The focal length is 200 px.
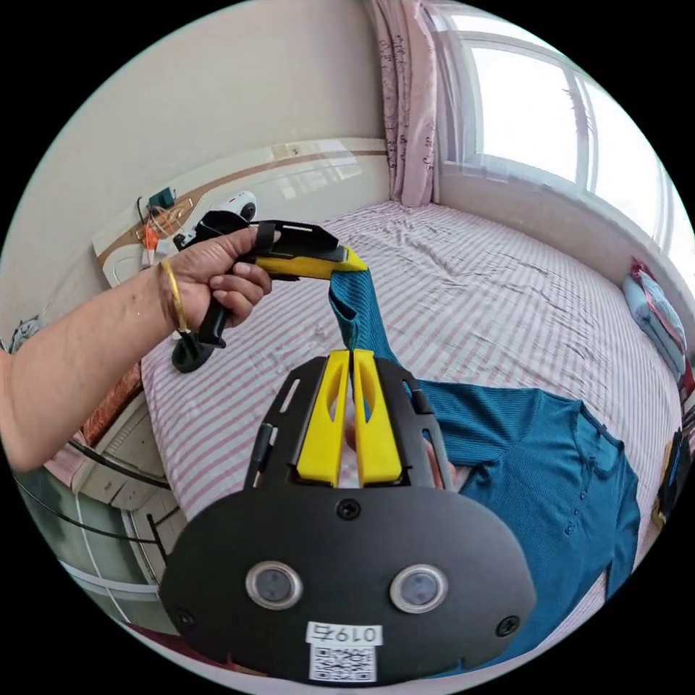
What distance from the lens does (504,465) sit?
26.8cm

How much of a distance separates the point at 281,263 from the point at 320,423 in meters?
0.176

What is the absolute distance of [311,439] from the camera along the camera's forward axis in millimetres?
69

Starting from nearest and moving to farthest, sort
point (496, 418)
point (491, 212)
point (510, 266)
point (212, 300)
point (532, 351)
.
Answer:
point (212, 300), point (496, 418), point (532, 351), point (510, 266), point (491, 212)

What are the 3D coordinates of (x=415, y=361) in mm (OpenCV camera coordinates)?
(151, 19, 452)

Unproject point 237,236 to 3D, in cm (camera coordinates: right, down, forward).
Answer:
(-11.3, -11.7, 16.5)

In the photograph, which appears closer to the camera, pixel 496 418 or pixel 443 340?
pixel 496 418

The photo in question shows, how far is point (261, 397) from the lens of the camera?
44.4 centimetres

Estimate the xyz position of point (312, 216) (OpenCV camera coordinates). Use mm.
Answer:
(-228, -824, 1047)

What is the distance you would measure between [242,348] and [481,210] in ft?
5.663

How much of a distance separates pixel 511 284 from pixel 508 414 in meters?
0.524

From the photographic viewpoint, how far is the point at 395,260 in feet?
2.458

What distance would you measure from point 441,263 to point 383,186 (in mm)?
1031

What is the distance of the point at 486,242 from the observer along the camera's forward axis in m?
0.804

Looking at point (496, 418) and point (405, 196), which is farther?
point (405, 196)

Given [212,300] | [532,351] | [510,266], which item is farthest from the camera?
[510,266]

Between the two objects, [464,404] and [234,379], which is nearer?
[464,404]

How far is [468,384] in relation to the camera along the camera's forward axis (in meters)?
0.383

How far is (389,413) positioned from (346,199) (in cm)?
146.3

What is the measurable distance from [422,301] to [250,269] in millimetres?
513

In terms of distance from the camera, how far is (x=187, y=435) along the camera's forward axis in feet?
1.265

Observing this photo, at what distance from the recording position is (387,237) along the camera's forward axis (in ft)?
2.920

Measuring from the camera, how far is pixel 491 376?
39.9cm
